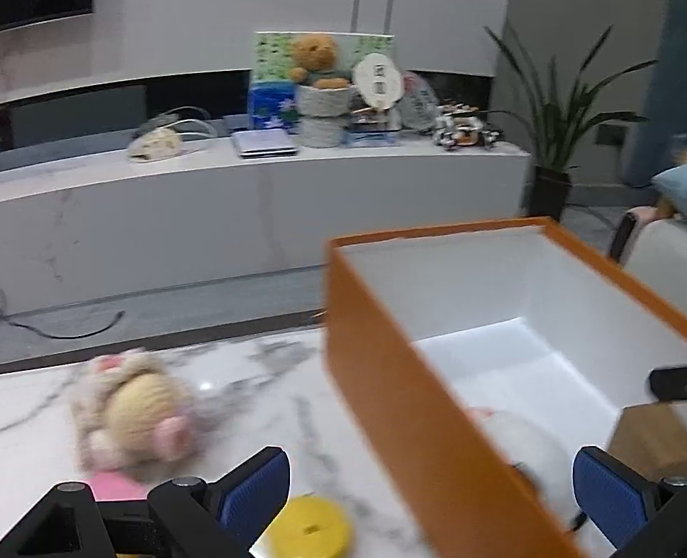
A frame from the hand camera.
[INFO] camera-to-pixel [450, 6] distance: 1.42 m
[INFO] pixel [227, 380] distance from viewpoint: 0.43 m
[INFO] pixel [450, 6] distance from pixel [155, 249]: 1.07 m
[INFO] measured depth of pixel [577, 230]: 1.76 m
